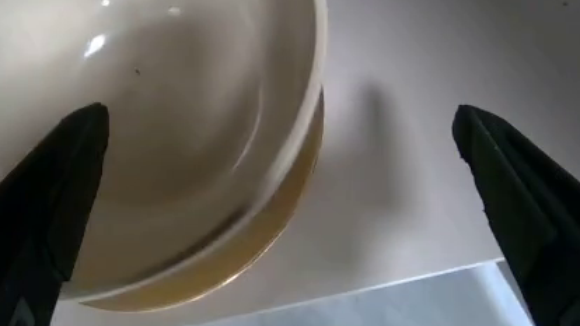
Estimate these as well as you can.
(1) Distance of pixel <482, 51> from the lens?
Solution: 17.5 centimeters
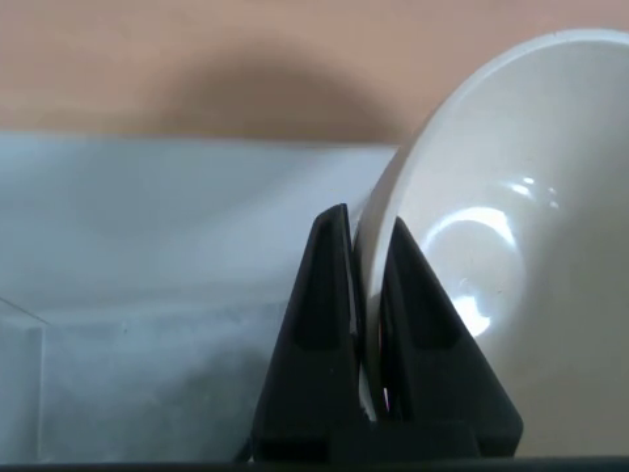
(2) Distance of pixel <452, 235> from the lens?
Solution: 15.5 centimeters
